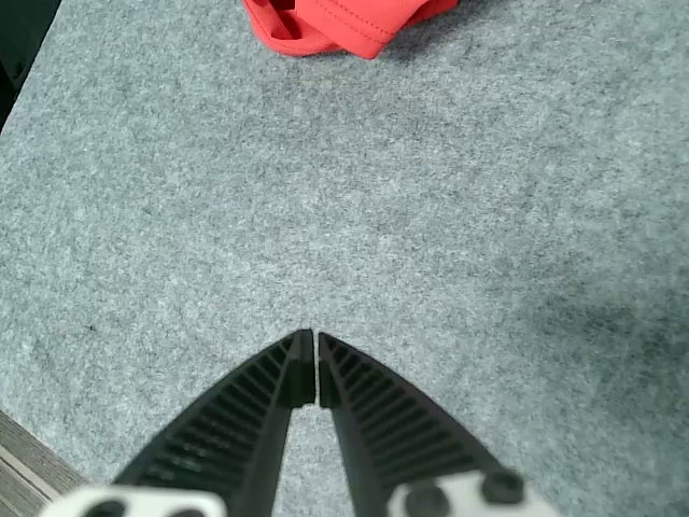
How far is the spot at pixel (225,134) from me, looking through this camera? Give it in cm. 29.8 cm, roughly.
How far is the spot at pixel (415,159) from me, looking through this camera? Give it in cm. 25.4 cm, roughly.
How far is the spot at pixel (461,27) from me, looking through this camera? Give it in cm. 25.9 cm, roughly.
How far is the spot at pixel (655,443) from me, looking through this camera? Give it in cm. 19.7 cm, roughly.
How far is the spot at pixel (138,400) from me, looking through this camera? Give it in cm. 28.3 cm, roughly.
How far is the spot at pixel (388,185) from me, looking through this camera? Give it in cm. 25.6 cm, roughly.
